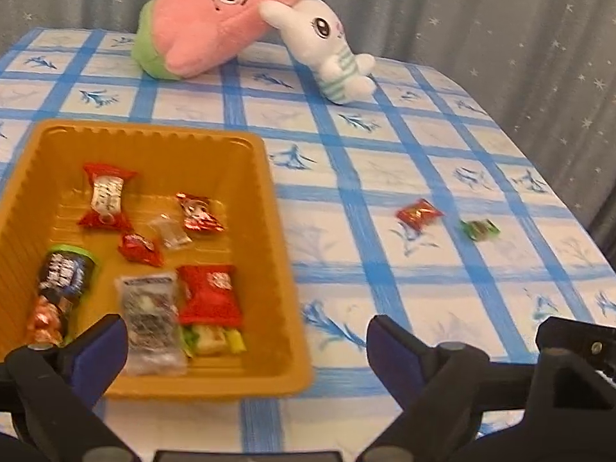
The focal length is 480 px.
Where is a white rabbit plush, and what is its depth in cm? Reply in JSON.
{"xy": [312, 30], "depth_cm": 59.4}
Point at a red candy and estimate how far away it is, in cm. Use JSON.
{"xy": [209, 285], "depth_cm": 35.3}
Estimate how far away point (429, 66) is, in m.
0.958
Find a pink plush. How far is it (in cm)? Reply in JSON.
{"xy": [195, 27], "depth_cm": 58.9}
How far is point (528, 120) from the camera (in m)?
1.121
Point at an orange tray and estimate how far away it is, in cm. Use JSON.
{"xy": [45, 198], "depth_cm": 39.3}
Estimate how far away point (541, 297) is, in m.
0.425
